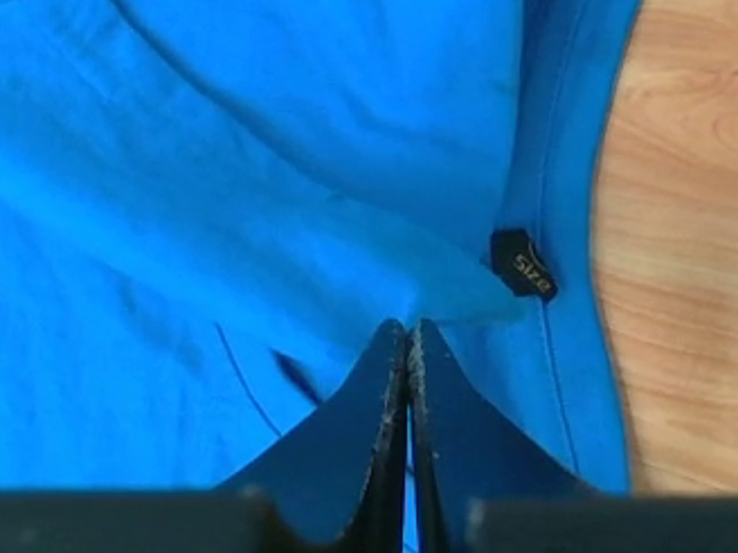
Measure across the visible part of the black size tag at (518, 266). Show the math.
Actual size ≈ 1.7 cm
Endpoints: (499, 233), (535, 295)
Size in pixels = √((535 − 499)² + (295 − 233)²) = 72 px
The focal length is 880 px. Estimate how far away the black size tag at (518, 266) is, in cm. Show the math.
Distance = focal length × actual size ÷ size in pixels = 880 × 1.7 ÷ 72 = 20.8 cm
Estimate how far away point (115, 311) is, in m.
0.250
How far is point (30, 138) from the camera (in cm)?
23.3
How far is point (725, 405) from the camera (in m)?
0.202
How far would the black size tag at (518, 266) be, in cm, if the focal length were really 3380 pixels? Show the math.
Distance = focal length × actual size ÷ size in pixels = 3380 × 1.7 ÷ 72 = 79.8 cm
